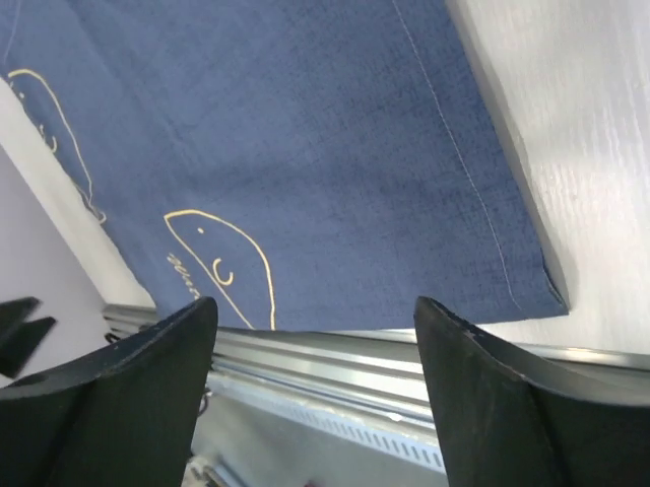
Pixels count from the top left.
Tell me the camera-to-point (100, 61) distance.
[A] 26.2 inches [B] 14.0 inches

[B]

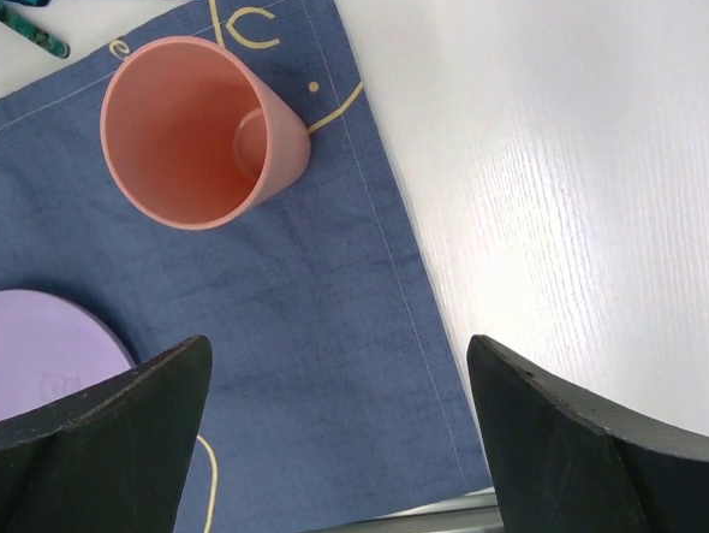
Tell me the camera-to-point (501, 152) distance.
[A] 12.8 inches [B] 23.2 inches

[A]

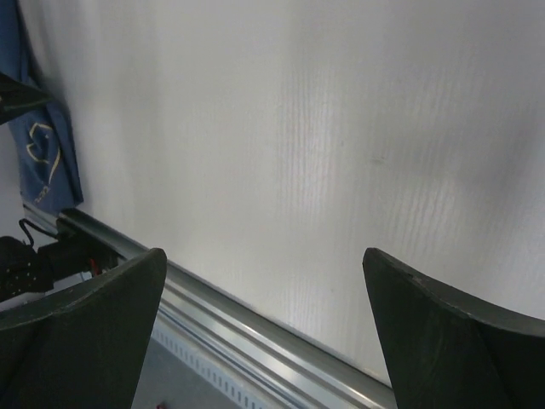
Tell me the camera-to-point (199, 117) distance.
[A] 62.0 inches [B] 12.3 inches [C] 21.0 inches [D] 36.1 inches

[B]

